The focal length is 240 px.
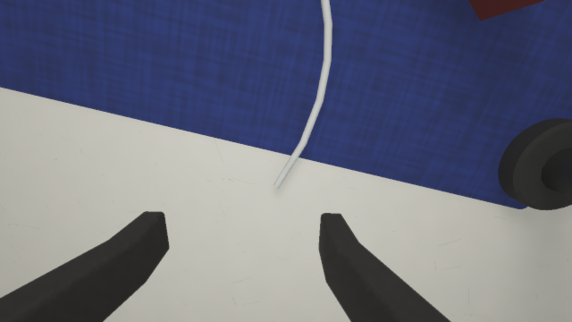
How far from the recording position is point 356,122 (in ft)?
0.763

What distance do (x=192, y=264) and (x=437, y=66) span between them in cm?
32.7

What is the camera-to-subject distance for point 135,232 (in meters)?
0.087

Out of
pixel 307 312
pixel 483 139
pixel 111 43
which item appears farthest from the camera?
pixel 307 312

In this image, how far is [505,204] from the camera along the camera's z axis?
260 mm

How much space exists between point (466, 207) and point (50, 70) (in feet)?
1.413

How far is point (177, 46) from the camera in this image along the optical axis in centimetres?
21.1

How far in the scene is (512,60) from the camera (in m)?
0.216

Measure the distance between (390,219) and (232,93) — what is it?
21.1 centimetres

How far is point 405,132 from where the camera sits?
0.236 metres

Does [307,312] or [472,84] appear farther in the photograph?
[307,312]

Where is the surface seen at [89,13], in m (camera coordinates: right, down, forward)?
(-0.165, -0.124, 0.204)

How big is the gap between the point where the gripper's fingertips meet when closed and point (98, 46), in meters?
0.222

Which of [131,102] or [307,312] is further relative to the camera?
[307,312]

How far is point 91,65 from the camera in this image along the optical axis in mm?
216

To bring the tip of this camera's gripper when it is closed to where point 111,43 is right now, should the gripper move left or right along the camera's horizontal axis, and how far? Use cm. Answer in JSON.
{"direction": "left", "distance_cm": 13.4}

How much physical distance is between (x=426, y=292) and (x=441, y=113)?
22.1 centimetres

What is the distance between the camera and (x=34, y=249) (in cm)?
27.7

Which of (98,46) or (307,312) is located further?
(307,312)

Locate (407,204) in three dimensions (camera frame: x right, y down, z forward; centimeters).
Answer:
(13.0, 4.7, 26.1)

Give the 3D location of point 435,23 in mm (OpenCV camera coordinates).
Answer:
(128, -117, 207)

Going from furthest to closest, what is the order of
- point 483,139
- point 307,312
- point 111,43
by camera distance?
point 307,312
point 483,139
point 111,43

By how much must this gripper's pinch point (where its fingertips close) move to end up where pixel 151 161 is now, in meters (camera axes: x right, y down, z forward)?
(-0.118, -0.030, 0.140)

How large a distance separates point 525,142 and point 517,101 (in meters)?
0.039

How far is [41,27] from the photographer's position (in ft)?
0.678

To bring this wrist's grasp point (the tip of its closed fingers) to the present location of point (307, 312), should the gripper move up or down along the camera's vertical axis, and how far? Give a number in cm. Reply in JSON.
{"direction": "down", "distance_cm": 16.2}
